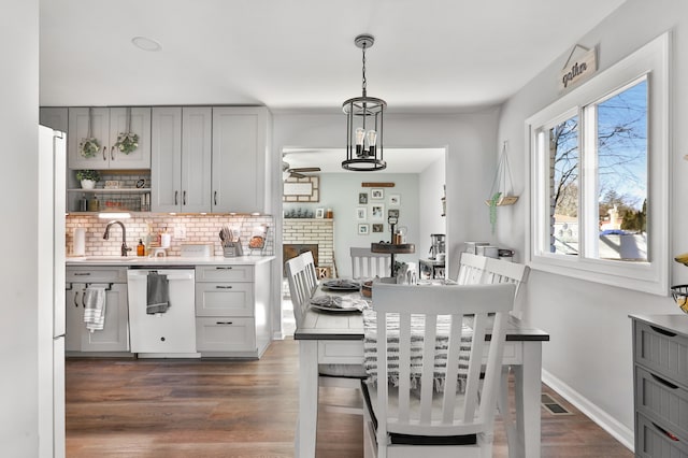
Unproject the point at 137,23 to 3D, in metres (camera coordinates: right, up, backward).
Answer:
(-1.29, 1.28, -2.55)

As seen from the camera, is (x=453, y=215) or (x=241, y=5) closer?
(x=241, y=5)

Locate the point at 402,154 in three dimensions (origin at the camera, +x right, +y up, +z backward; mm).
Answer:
(973, 1241, -6793)

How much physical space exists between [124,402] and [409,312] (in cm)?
258

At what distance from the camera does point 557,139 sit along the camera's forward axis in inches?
129

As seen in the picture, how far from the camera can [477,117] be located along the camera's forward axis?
449 cm

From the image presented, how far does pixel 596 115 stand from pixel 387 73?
156 centimetres

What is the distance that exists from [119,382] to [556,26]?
13.5 ft

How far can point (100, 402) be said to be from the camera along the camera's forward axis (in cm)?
291

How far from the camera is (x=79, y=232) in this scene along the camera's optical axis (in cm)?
434

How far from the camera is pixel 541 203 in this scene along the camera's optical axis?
3.50m

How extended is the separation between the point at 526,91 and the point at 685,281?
2292mm

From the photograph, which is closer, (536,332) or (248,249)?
(536,332)

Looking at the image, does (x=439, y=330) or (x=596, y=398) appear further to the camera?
(x=596, y=398)

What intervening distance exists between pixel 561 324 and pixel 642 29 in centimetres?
200

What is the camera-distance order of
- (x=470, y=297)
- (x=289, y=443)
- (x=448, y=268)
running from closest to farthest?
(x=470, y=297) < (x=289, y=443) < (x=448, y=268)

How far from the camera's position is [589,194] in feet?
9.03

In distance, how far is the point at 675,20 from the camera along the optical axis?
1.98 meters

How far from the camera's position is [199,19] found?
99.1 inches

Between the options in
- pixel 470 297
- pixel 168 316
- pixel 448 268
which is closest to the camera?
pixel 470 297

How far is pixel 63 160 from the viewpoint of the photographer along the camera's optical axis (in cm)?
181

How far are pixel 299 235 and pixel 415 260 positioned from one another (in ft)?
8.58

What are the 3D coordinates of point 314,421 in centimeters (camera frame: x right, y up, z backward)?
(-13, -82, -174)
